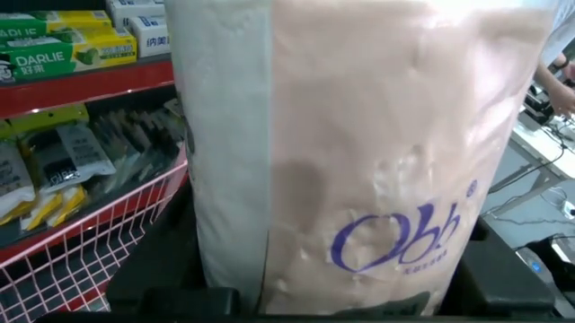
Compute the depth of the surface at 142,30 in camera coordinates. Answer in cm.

Roughly 48.4 centimeters

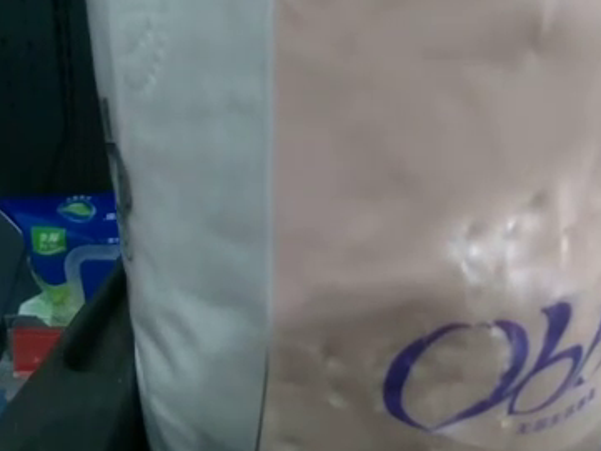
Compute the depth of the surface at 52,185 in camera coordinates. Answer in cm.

Roughly 53.8 centimeters

